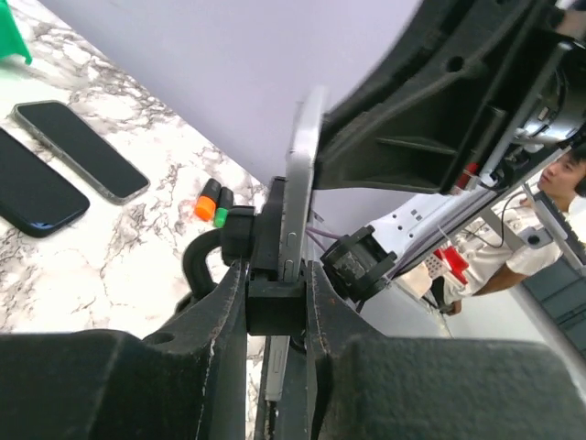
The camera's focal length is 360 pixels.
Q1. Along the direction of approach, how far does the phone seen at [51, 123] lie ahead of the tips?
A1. 26.7 centimeters ahead.

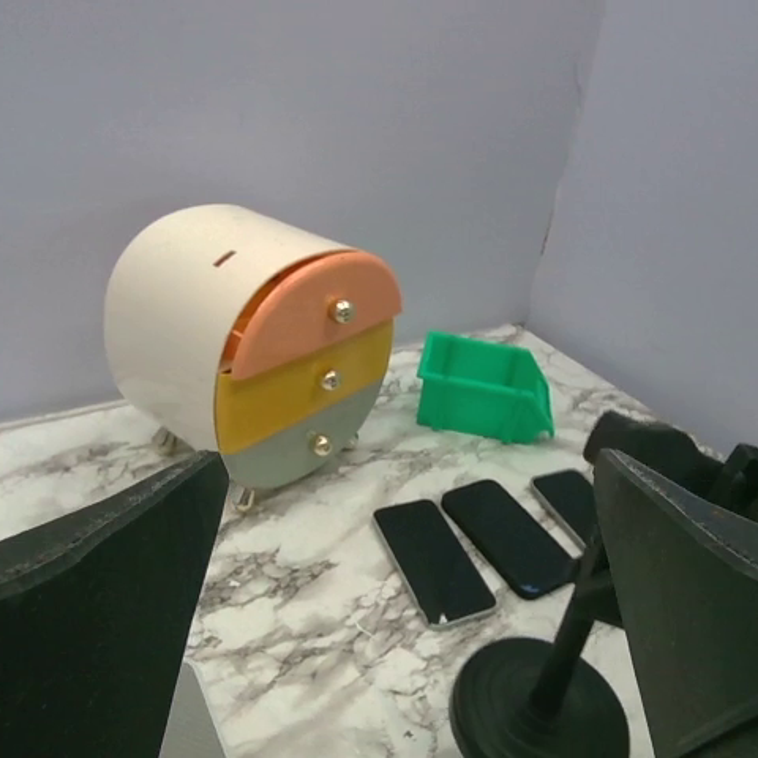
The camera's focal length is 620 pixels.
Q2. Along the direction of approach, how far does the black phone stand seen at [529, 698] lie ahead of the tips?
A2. 1.3 centimeters ahead.

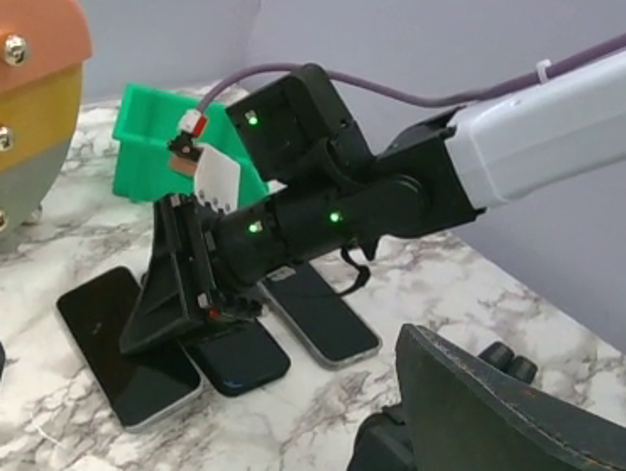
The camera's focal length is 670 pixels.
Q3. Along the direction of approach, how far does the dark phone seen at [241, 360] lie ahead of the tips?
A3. 21.4 centimeters ahead.

